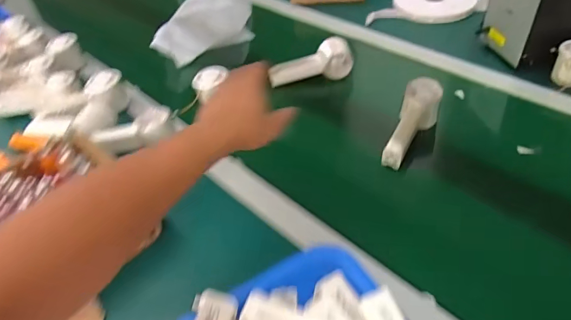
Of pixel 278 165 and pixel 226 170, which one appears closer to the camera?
pixel 226 170

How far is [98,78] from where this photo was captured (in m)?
0.722

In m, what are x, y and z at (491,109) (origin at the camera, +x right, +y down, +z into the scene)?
(0.387, -0.095, 0.754)

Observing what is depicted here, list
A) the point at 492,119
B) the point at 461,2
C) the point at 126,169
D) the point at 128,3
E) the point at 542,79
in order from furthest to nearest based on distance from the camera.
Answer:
the point at 128,3 > the point at 461,2 > the point at 492,119 > the point at 542,79 > the point at 126,169

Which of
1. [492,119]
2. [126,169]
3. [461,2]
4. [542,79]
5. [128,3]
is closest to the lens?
[126,169]

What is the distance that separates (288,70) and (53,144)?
0.390 metres

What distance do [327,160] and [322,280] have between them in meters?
0.306

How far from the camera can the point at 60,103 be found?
0.718 m

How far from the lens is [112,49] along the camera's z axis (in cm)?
180.3

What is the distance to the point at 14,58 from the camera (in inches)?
32.89

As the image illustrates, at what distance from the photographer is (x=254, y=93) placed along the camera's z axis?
429 millimetres

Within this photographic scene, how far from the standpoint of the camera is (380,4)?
3.087 ft

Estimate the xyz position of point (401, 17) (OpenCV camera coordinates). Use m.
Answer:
(0.257, -0.317, 0.894)

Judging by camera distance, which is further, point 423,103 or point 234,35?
point 234,35

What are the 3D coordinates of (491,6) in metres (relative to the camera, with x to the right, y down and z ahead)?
(0.370, -0.276, 0.720)

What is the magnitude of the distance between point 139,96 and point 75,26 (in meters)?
1.286

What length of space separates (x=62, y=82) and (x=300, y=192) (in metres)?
0.459

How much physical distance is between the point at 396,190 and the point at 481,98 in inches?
10.33

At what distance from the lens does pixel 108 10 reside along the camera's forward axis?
5.738ft

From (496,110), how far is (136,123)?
2.090ft

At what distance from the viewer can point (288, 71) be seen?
29.09 inches

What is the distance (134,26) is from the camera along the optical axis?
5.829 feet

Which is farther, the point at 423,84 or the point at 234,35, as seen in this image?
the point at 234,35
